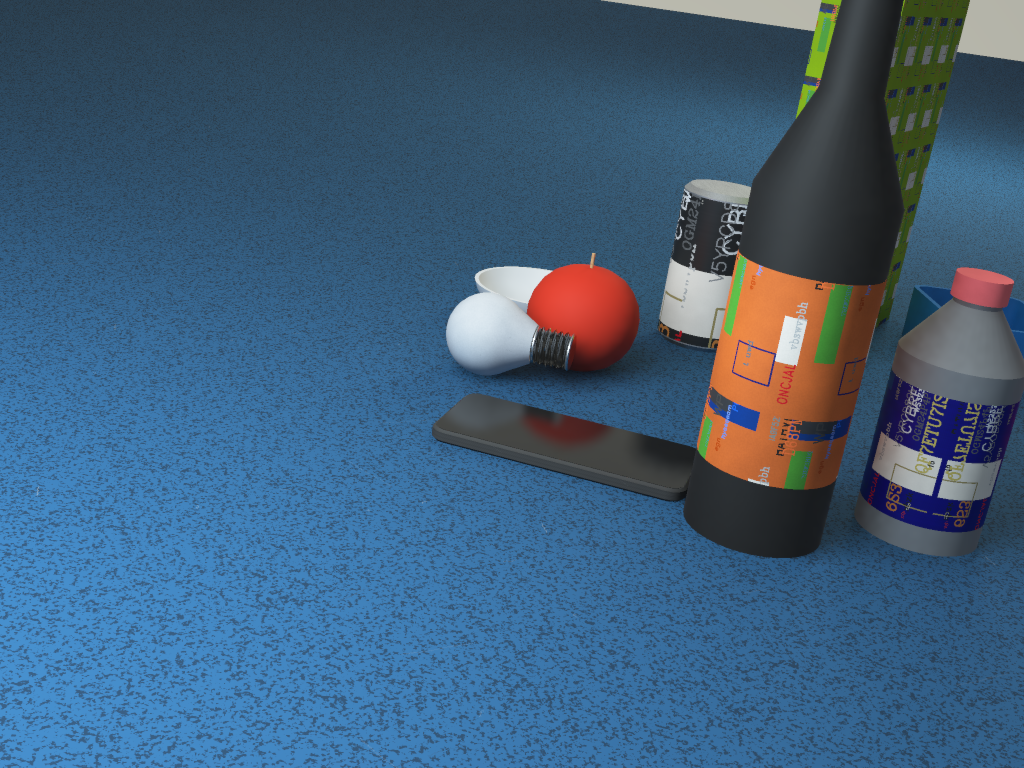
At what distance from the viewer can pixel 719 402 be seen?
684 millimetres

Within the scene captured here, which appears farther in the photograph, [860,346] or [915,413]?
[915,413]

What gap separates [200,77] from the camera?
191.1cm

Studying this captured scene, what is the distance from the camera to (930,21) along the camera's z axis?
998mm

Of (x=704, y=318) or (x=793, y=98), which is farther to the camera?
(x=793, y=98)

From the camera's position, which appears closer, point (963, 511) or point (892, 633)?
point (892, 633)

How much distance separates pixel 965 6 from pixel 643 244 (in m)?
0.38

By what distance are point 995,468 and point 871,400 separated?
249mm

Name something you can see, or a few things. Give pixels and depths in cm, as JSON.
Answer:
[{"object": "bottle", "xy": [945, 422], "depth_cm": 69.7}, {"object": "can", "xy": [702, 263], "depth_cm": 98.7}]

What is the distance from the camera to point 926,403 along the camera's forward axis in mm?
700

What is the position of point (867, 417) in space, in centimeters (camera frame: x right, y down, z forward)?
(24.9, 2.3, 92.3)

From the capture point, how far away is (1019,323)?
1.13 meters

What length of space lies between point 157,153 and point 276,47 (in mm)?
1035

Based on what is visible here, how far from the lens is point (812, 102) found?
0.64 m

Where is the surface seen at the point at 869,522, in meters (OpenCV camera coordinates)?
(0.200, 0.078, 0.738)

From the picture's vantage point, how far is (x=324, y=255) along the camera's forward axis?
1112 mm

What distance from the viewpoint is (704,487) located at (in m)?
0.70

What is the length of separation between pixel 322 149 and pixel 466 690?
110.4cm
